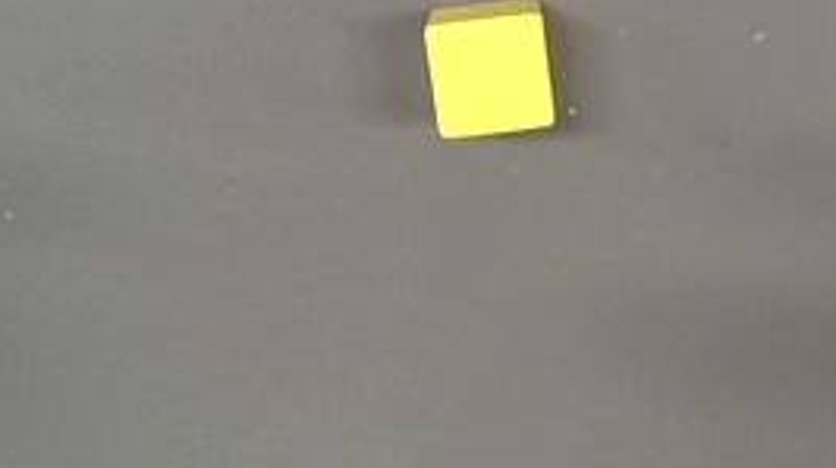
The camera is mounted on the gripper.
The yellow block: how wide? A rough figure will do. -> 2 in
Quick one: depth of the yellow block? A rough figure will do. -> 20 in
